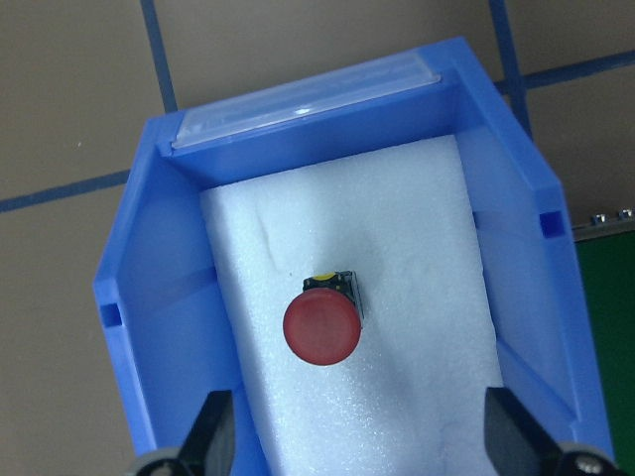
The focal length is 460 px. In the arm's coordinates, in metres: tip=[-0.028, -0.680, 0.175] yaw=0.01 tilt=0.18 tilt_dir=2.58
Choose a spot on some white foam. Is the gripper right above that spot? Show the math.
White foam: pixel (384, 215)
Where the gripper would land: (373, 325)
Offset right in the image ≈ 0.009 m
Offset up in the image ≈ 0.070 m
Image right, in the arm's axes = (cos(yaw), sin(yaw)) = (cos(0.01), sin(0.01)) = (1.000, 0.010)
Image up, in the arm's axes = (-sin(yaw), cos(yaw)) = (-0.010, 1.000)
Move = offset right × image right + offset up × image up = 0.009 × (1.000, 0.010) + 0.070 × (-0.010, 1.000) = (0.008, 0.070) m
Target = tip + move = (-0.028, -0.680) + (0.008, 0.070) = (-0.020, -0.610) m
Distance to move = √(0.008² + 0.070²) = 0.070 m
Lined up (within 0.02 m)? 0.070 ≥ 0.02, so no
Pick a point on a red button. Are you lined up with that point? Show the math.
Red button: pixel (322, 324)
Where the gripper would land: (373, 325)
Offset right in the image ≈ -0.020 m
Offset up in the image ≈ 0.016 m
Image right, in the arm's axes = (cos(yaw), sin(yaw)) = (cos(0.01), sin(0.01)) = (1.000, 0.010)
Image up, in the arm's axes = (-sin(yaw), cos(yaw)) = (-0.010, 1.000)
Move = offset right × image right + offset up × image up = -0.020 × (1.000, 0.010) + 0.016 × (-0.010, 1.000) = (-0.020, 0.016) m
Target = tip + move = (-0.028, -0.680) + (-0.020, 0.016) = (-0.048, -0.664) m
Distance to move = √((-0.020)² + 0.016²) = 0.026 m
Lined up (within 0.02 m)? 0.026 ≥ 0.02, so no
